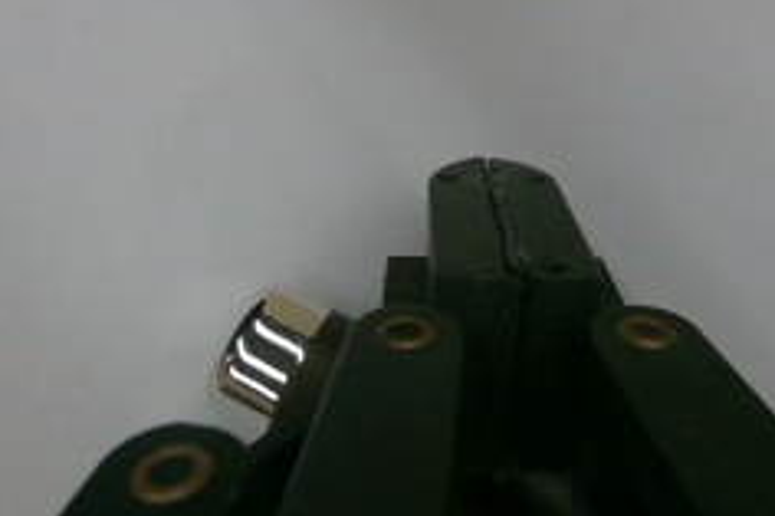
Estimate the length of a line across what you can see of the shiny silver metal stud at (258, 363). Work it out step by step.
Real size ≈ 1.4 cm
Edges: (238, 400), (294, 300)
Size in the image = √((294 − 238)² + (400 − 300)²) = 115 px
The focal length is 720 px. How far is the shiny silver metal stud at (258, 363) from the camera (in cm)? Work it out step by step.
Depth = focal length × real size ÷ size in the image = 720 × 1.4 ÷ 115 = 8.8 cm
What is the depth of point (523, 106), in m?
0.13
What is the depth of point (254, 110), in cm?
12.1
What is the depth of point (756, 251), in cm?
12.0
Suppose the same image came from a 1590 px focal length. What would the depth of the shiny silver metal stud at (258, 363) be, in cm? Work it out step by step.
Depth = focal length × real size ÷ size in the image = 1590 × 1.4 ÷ 115 = 19.4 cm
